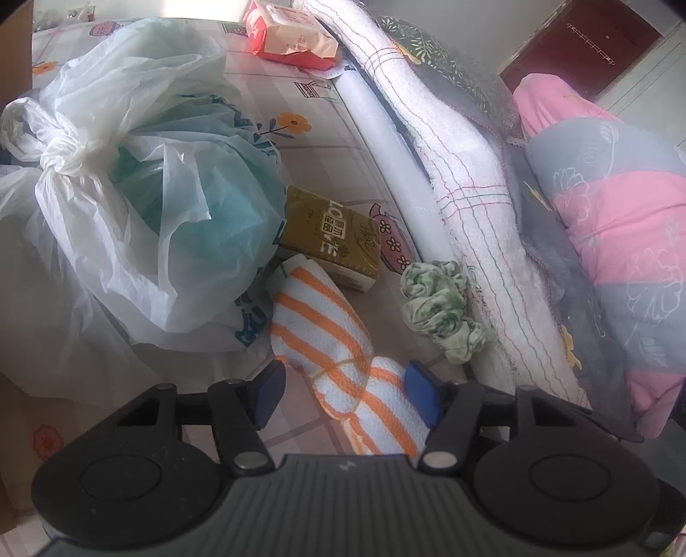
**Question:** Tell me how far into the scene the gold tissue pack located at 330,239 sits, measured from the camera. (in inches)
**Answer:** Looking through the camera, the gold tissue pack located at 330,239 is about 8.0 in away.

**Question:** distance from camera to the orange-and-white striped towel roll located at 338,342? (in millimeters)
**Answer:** The distance between the lens and the orange-and-white striped towel roll located at 338,342 is 166 mm.

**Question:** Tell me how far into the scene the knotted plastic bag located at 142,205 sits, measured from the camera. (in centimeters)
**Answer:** Measured from the camera, the knotted plastic bag located at 142,205 is 10.4 cm away.

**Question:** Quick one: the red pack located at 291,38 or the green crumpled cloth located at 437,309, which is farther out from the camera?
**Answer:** Of the green crumpled cloth located at 437,309 and the red pack located at 291,38, the camera is farther from the red pack.

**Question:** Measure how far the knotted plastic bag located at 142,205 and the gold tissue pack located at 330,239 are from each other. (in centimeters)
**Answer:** Measured point to point, the knotted plastic bag located at 142,205 and the gold tissue pack located at 330,239 are 12.2 cm apart.

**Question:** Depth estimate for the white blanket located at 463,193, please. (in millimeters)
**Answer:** The distance from the camera to the white blanket located at 463,193 is 288 mm.

